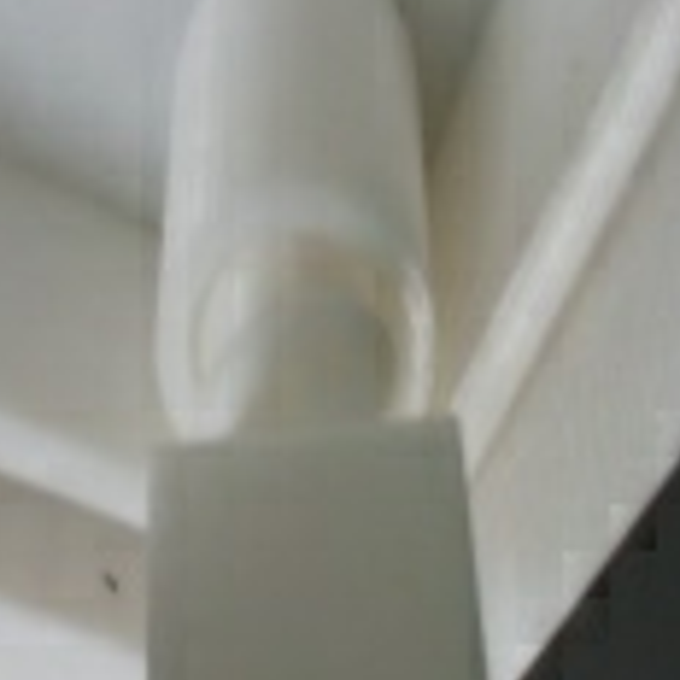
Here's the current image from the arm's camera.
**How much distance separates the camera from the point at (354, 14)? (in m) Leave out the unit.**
0.109

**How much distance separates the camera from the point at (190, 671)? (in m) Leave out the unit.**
0.081

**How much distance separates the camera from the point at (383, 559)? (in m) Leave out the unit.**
0.085

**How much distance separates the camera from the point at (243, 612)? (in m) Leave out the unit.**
0.083

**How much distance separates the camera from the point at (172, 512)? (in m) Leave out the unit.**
0.085

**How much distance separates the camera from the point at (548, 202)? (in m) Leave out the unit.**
0.102

